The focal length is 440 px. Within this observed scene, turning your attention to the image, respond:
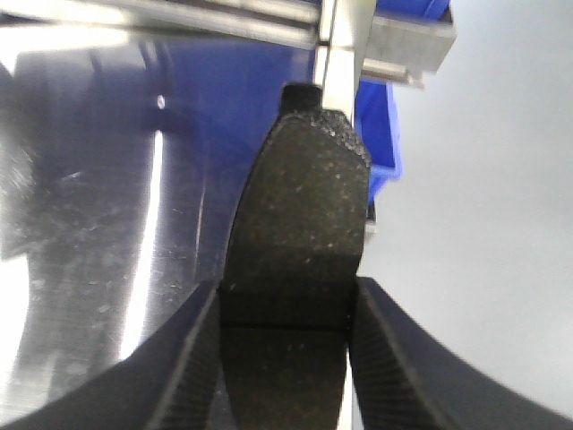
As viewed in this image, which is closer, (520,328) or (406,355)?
(406,355)

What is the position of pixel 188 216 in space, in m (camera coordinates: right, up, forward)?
(-0.096, -0.016, 0.435)

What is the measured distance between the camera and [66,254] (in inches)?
15.94

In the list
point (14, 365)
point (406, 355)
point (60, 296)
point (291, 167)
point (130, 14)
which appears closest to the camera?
point (406, 355)

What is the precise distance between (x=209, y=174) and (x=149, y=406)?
16.13 inches

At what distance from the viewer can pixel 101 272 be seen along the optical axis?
396mm

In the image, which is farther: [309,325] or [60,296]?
[60,296]

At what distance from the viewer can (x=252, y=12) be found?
0.605 m

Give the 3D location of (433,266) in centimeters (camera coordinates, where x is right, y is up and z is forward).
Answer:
(44.3, -19.8, 132.7)

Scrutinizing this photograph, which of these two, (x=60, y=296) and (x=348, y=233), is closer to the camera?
(x=348, y=233)

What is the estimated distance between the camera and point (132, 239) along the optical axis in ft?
1.369

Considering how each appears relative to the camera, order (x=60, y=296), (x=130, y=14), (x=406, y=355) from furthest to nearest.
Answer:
(x=130, y=14), (x=60, y=296), (x=406, y=355)

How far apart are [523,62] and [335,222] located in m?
2.208

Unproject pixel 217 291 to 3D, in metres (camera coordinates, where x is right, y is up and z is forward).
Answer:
(-0.018, -0.024, 0.116)

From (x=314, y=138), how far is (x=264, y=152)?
0.014m

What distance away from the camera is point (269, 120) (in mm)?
512

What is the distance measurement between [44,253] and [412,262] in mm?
1106

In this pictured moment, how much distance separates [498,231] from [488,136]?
423 mm

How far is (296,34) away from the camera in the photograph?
1.988 ft

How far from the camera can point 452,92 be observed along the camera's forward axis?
1784 millimetres

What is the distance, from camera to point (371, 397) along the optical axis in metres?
0.093

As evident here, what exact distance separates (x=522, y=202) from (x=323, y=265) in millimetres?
1602

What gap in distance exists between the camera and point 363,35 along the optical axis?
0.558 m
